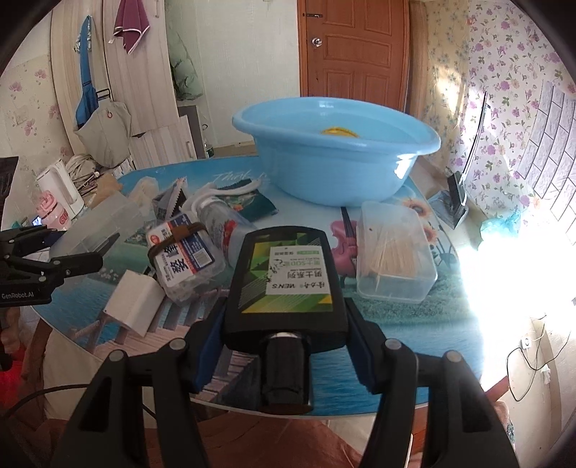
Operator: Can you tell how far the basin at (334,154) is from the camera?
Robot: Approximately 17.0 cm.
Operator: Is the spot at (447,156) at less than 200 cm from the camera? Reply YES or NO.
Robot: YES
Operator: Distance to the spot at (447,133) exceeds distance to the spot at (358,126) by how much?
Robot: Approximately 77.4 cm.
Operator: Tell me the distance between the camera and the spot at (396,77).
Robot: About 120.4 cm.
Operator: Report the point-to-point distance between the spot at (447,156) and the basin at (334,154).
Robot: Around 157.7 cm.
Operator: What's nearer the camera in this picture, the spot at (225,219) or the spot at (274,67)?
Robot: The closer one is the spot at (225,219).
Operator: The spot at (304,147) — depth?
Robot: Depth: 17.0 cm.
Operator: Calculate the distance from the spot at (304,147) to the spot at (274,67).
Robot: Looks like 151.7 cm.
